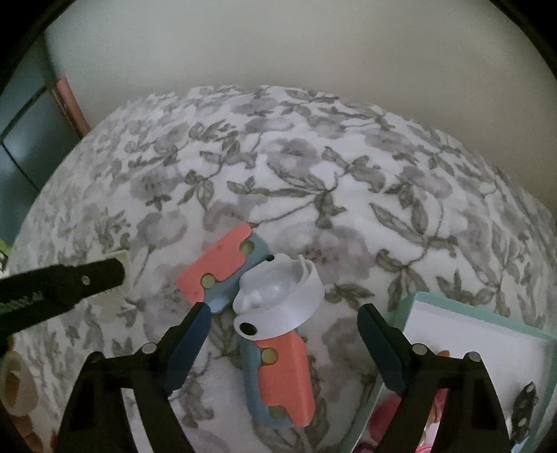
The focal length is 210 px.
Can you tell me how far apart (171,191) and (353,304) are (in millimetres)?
214

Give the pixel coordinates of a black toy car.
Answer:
[524, 411]

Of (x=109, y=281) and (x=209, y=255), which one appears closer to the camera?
(x=109, y=281)

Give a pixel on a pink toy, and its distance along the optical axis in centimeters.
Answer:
(386, 415), 8.8 centimeters

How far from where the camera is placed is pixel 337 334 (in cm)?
13.8

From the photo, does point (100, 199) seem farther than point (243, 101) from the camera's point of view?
No

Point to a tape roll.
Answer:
[16,383]

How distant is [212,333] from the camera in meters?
0.144

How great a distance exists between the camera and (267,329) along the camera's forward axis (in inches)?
4.18

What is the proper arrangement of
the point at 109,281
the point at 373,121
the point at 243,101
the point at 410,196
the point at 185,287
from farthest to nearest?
the point at 243,101 → the point at 373,121 → the point at 410,196 → the point at 185,287 → the point at 109,281

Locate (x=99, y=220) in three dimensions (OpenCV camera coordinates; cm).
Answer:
(-24.2, -3.3, 20.5)

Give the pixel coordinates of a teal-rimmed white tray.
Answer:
(487, 314)

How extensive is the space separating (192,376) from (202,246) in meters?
0.109

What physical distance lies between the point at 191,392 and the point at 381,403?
0.139 meters

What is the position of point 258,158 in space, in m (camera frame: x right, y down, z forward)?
(-0.026, -0.095, 0.220)

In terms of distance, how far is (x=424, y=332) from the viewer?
0.415 feet

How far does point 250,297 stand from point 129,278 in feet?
0.294

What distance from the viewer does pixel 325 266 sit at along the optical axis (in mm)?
161

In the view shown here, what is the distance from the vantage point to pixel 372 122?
0.249 metres

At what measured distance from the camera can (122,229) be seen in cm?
19.4

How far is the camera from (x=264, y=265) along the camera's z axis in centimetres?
14.0
